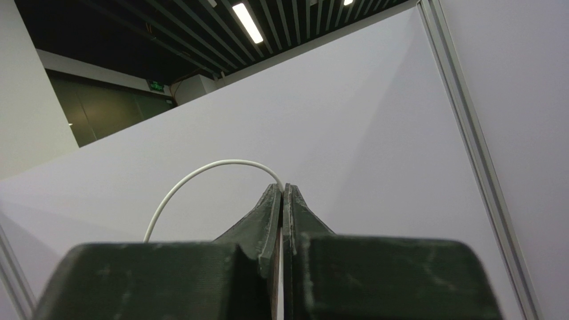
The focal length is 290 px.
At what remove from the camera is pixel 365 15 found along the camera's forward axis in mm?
3410

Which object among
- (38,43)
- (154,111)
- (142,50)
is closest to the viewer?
(38,43)

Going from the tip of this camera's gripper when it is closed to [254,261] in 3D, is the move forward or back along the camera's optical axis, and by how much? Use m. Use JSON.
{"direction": "back", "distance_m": 0.105}

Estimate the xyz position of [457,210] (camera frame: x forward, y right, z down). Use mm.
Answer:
(645, 401, 118)

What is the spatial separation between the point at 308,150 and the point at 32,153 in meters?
1.44

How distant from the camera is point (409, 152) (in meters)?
0.63

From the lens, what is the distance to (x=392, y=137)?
63.1 cm

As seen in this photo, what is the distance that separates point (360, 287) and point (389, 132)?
64.6cm

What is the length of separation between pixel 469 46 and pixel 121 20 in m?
2.38

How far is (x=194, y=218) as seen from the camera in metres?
0.72

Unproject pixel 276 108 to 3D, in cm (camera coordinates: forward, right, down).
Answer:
(64.5, -0.9, -11.3)

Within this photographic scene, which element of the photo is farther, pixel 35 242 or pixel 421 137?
pixel 35 242

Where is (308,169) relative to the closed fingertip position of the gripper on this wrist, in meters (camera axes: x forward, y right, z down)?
(0.514, 0.064, 0.007)

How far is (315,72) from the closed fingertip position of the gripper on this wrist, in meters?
0.52

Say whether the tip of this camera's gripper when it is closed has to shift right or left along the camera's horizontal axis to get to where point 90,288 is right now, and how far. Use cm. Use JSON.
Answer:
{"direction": "left", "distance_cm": 2.0}

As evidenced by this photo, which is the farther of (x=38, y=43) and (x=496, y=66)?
(x=38, y=43)

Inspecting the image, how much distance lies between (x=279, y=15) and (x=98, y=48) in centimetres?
164.1

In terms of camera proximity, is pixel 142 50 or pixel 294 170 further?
pixel 142 50

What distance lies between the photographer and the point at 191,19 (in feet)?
8.00

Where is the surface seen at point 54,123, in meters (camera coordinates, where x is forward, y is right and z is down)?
(1.520, -1.211, -0.188)

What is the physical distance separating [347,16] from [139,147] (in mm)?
3250

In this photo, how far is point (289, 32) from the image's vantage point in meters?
3.15

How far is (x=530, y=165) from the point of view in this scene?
23.26 inches

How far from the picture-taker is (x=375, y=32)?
1.943ft

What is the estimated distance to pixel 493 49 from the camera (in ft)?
1.84

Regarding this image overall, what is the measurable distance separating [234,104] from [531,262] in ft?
2.45

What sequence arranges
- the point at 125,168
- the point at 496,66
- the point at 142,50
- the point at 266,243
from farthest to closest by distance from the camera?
the point at 142,50 → the point at 125,168 → the point at 496,66 → the point at 266,243
